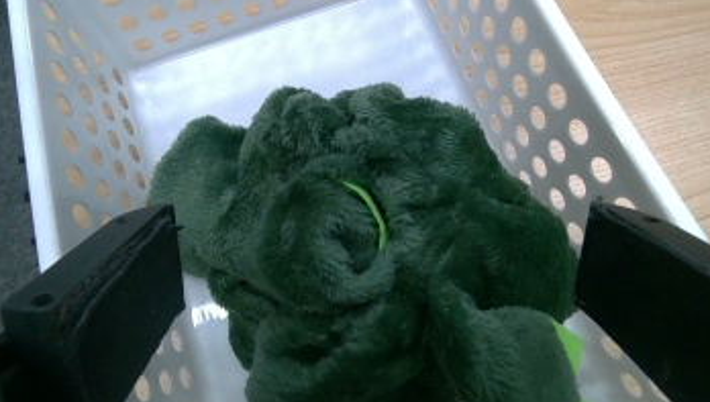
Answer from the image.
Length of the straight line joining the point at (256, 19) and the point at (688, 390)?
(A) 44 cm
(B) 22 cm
B
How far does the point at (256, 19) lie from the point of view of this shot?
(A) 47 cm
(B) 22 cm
B
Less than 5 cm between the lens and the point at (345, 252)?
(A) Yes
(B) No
B
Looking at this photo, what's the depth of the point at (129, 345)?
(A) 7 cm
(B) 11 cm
A
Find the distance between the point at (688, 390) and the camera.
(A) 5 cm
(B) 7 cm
B
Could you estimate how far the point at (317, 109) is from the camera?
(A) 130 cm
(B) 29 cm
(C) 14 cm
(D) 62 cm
C
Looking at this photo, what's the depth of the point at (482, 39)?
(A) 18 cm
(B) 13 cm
A
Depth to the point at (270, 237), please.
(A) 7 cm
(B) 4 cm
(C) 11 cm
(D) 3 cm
C
